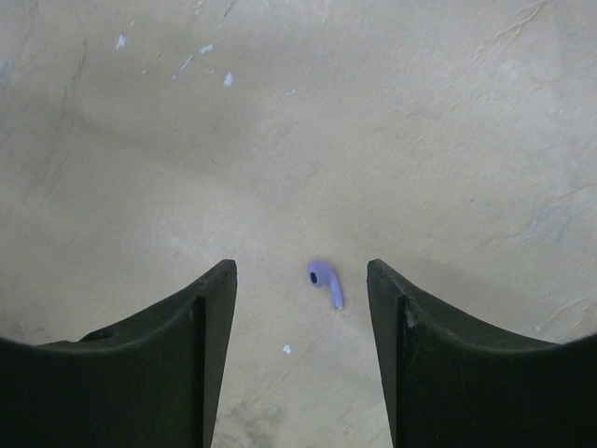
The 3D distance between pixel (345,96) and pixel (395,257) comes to 94 millimetres.
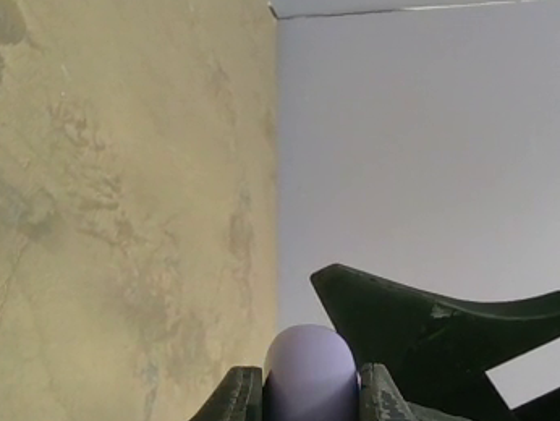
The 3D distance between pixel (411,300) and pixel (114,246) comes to 183 millimetres.
